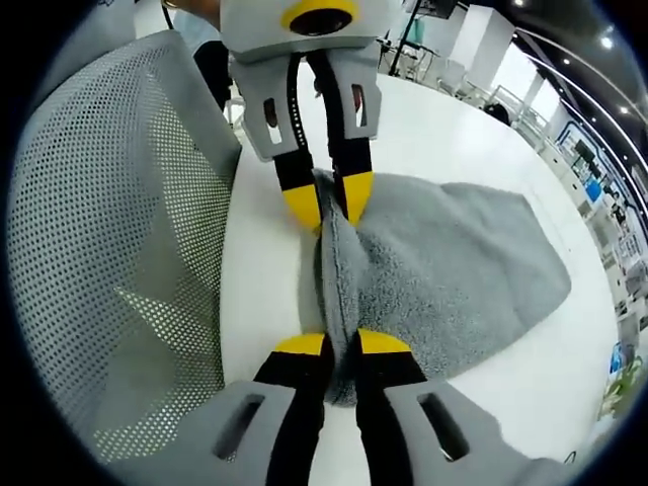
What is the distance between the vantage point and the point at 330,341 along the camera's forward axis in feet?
0.350

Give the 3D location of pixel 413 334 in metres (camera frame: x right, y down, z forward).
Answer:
(0.050, 0.063, 0.119)

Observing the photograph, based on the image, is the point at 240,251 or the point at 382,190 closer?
the point at 240,251

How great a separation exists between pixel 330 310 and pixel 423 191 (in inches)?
5.57

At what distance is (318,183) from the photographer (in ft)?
0.555

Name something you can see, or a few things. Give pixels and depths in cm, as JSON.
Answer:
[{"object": "towel", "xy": [446, 253], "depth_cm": 15.9}, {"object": "table", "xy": [435, 132], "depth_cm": 32.1}]

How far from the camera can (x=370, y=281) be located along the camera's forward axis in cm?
13.8

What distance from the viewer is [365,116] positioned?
12.0 centimetres

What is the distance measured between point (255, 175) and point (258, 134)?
7.6 cm

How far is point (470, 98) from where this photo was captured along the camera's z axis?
2282 millimetres

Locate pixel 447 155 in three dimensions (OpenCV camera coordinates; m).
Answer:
(0.169, -0.121, 0.277)

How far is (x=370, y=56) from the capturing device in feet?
0.312

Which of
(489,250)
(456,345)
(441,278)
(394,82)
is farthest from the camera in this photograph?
(394,82)

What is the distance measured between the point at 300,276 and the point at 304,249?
21 millimetres

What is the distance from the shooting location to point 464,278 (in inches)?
5.77

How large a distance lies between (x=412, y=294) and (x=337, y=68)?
15.1 centimetres

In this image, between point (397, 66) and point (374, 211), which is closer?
point (374, 211)

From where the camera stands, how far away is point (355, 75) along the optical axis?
0.103 meters
